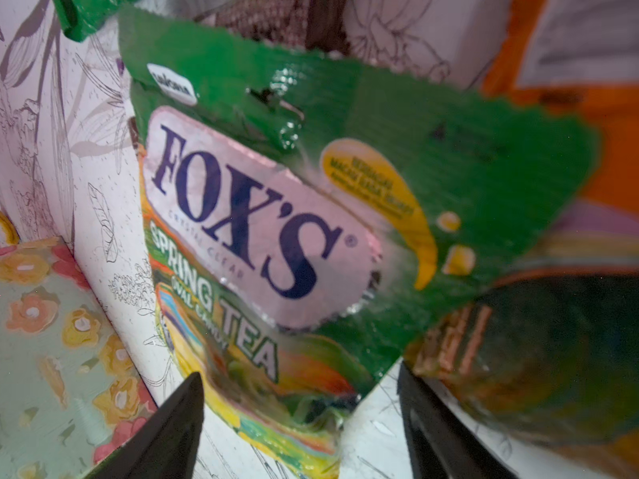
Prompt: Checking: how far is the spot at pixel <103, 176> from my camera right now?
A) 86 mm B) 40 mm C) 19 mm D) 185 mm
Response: D) 185 mm

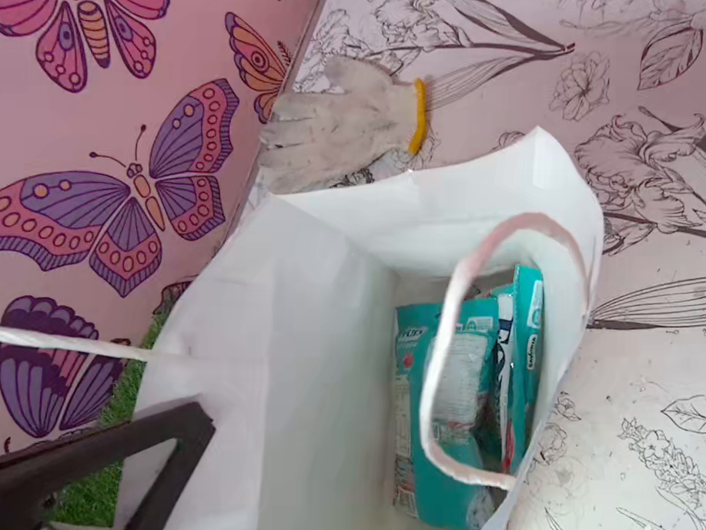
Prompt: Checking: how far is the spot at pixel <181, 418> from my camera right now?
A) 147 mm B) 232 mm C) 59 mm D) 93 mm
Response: B) 232 mm

